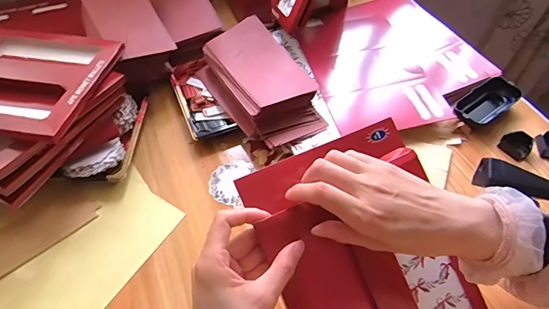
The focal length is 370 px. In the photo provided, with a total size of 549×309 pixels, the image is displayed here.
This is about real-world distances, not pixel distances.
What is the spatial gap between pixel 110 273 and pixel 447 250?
36.4 centimetres

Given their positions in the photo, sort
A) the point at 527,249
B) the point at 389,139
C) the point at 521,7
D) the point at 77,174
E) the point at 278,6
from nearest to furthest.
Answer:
the point at 527,249
the point at 389,139
the point at 77,174
the point at 278,6
the point at 521,7

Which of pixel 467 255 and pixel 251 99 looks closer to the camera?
pixel 467 255

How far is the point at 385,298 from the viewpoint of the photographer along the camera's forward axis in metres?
0.452

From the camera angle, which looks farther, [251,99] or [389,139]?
[251,99]

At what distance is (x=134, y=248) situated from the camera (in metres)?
0.450

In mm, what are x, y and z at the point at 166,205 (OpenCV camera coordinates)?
(-140, 66, 480)

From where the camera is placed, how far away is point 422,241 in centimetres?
30.8

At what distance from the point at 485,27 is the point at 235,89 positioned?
4.034ft

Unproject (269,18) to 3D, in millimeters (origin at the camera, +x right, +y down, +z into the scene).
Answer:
(-8, -238, 654)

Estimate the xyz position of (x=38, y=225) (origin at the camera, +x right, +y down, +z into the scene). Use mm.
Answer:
(-292, 87, 460)

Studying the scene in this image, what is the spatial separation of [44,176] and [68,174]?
1.05 inches

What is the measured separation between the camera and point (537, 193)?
34.1cm

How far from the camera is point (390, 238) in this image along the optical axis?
30.4cm

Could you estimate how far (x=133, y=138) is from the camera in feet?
1.744

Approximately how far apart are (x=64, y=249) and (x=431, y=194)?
1.366 ft

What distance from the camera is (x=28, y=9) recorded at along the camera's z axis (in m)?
0.683

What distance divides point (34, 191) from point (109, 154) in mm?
94

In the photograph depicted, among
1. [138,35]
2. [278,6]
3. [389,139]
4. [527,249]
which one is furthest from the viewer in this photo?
[278,6]

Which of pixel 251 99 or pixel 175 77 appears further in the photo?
pixel 175 77

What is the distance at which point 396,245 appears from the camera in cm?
31.0

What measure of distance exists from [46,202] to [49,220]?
2.5 centimetres

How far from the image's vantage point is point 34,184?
447 millimetres
